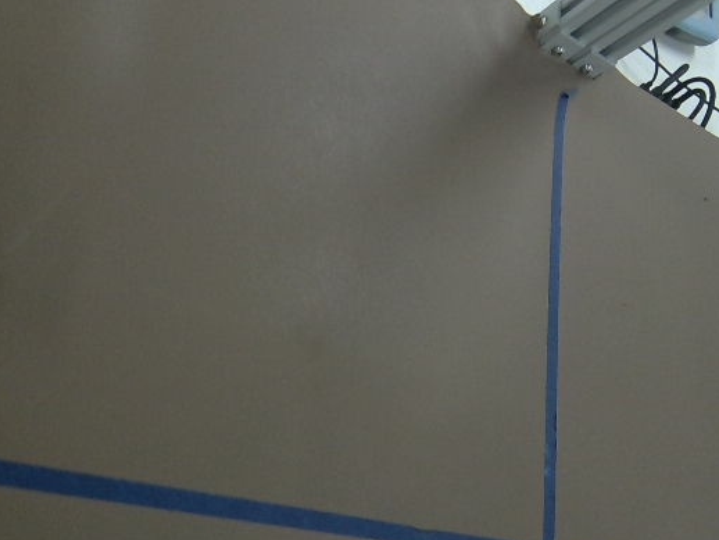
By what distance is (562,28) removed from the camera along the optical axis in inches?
19.44

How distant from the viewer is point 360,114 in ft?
1.319

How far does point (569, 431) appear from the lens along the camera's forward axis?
42.3 cm

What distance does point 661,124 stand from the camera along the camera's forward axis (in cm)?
58.0

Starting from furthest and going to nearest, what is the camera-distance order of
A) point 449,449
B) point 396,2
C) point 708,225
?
point 708,225, point 396,2, point 449,449

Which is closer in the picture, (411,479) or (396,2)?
(411,479)

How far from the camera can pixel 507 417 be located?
1.306 ft

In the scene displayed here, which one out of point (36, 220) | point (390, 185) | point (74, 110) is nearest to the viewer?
point (36, 220)

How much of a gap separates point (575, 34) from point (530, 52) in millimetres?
34

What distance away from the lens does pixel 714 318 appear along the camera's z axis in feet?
1.777

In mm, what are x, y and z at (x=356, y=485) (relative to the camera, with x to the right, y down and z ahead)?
(-2, 112, 333)

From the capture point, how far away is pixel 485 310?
16.21 inches

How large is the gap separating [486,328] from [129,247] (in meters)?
0.220

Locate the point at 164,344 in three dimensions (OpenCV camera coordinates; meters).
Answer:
(-0.092, 0.035, 0.303)

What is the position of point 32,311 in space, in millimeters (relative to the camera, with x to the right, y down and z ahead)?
(-142, 18, 277)

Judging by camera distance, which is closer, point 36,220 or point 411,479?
point 36,220

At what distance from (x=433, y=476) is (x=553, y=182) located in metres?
0.241

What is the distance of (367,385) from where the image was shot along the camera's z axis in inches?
13.88

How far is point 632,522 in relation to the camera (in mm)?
432

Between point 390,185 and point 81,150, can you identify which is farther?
point 390,185

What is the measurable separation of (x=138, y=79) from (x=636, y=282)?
381 mm

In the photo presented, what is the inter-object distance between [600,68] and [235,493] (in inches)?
17.01

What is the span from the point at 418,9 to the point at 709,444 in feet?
1.288
